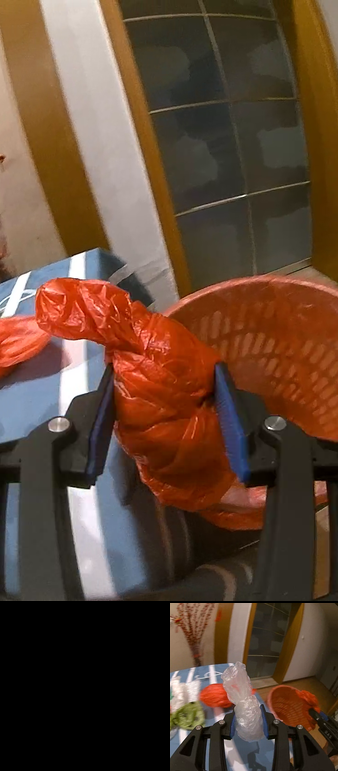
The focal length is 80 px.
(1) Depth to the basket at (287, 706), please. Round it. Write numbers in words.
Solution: Fifty centimetres
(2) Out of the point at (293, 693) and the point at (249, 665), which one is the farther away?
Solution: The point at (249, 665)
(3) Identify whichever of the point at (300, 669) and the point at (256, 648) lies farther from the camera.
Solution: The point at (300, 669)
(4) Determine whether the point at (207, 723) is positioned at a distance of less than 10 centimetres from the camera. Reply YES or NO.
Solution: NO
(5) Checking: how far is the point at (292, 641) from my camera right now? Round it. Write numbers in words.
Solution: One hundred twenty-four centimetres
